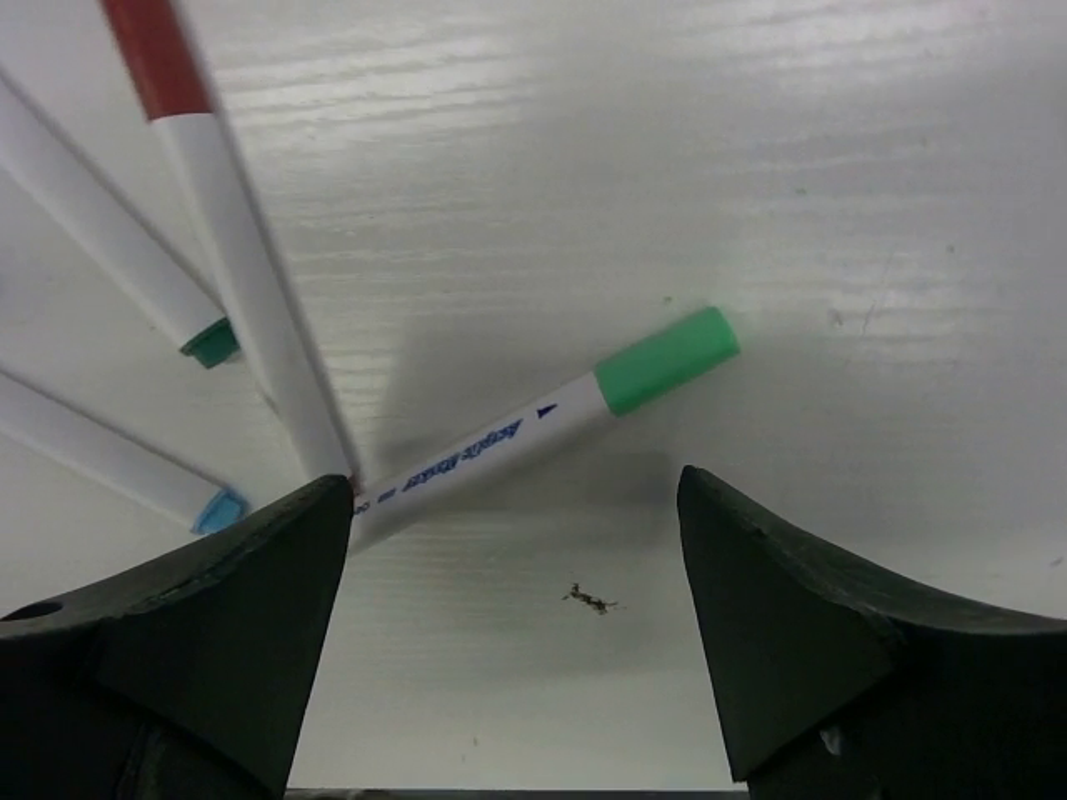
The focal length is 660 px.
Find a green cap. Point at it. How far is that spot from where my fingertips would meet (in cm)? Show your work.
Where the fingertips would meet: pixel (513, 490), depth ≈ 14.9 cm
Green cap: pixel (697, 342), depth ≈ 14.2 cm
Forward = object depth - fingertip depth = 14.2 - 14.9 = -0.7 cm
Right of the fingertips ≈ 4.0 cm
Down from the fingertips ≈ -3.3 cm
Straight-line distance = √(forward² + right² + down²) = √((-0.7)² + 4.0² + (-3.3)²) = 5.2 cm
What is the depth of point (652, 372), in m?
0.144
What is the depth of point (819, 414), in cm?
15.0
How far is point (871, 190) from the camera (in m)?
0.133
